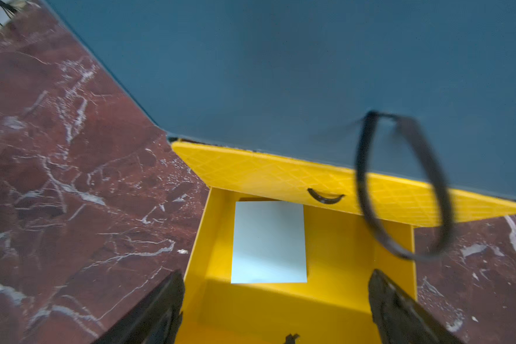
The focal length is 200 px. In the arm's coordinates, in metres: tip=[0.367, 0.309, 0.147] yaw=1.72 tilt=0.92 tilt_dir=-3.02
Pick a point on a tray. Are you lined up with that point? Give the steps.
Tray: pixel (268, 242)
Spot straight below the gripper: (272, 275)
Gap right in the image ≈ -0.005 m
Gap up in the image ≈ 0.029 m
Image right, in the arm's axes = (cos(yaw), sin(yaw)) = (cos(1.72), sin(1.72)) = (-0.149, 0.989)
Image up, in the arm's axes = (-sin(yaw), cos(yaw)) = (-0.989, -0.149)
Move = gap right × image right + gap up × image up = -0.005 × (-0.149, 0.989) + 0.029 × (-0.989, -0.149) = (-0.028, -0.009) m
New position = tip + move = (0.367, 0.309) + (-0.028, -0.009) = (0.339, 0.300) m
Distance to move = √((-0.028)² + (-0.009)²) = 0.029 m
Lined up (within 0.02 m)? 0.029 ≥ 0.02, so no
